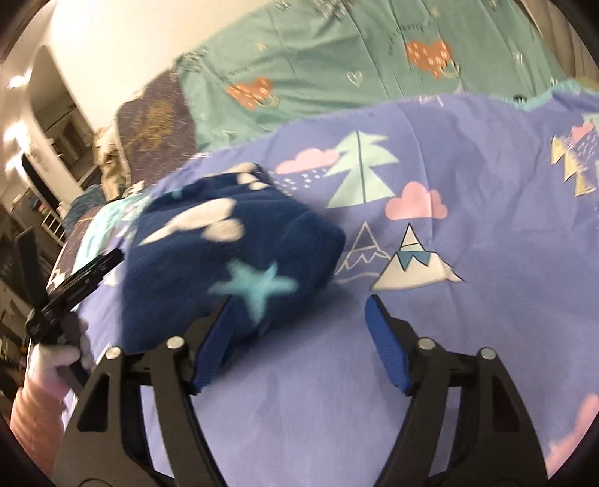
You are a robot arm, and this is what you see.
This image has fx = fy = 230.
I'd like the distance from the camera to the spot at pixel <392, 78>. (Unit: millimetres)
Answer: Around 512 millimetres
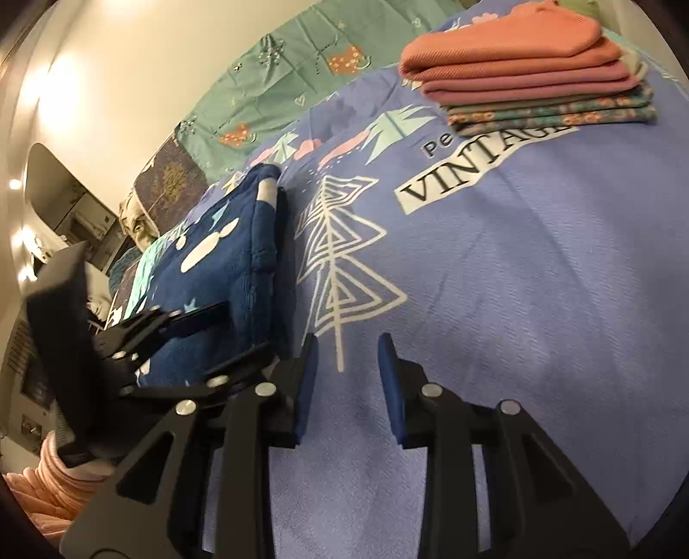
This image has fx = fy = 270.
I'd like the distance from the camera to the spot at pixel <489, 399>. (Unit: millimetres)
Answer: Around 99 millimetres
